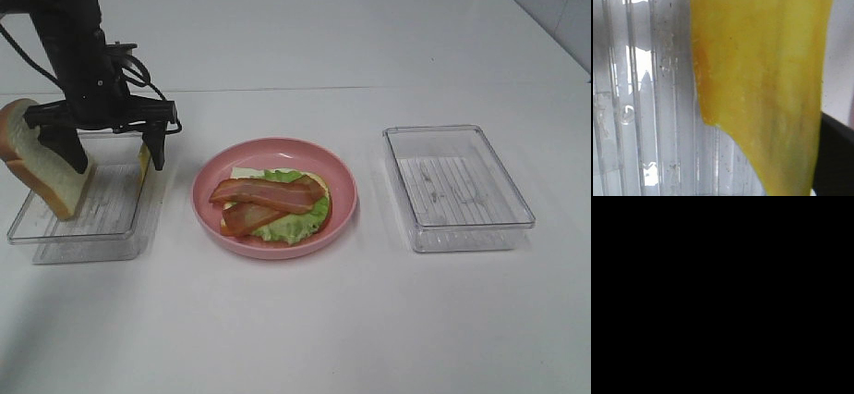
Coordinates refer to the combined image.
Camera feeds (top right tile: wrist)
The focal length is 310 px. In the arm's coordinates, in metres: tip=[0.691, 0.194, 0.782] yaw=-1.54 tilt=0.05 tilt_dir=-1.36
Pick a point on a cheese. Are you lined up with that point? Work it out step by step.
Cheese: pixel (762, 84)
Spot straight below the gripper: (677, 78)
Offset right in the picture ≈ 0.028 m
Offset up in the picture ≈ 0.022 m
Picture right, in the arm's axes = (cos(yaw), sin(yaw)) = (cos(-1.54), sin(-1.54)) = (0.031, -1.000)
Picture up, in the arm's axes = (-sin(yaw), cos(yaw)) = (1.000, 0.031)
Move = offset right × picture right + offset up × picture up = 0.028 × (0.031, -1.000) + 0.022 × (1.000, 0.031) = (0.023, -0.027) m
New position = tip + move = (0.691, 0.194) + (0.023, -0.027) = (0.714, 0.167) m
Length of the move = √(0.023² + (-0.027)²) = 0.035 m
Lined up (within 0.02 m)? 0.035 ≥ 0.02, so no
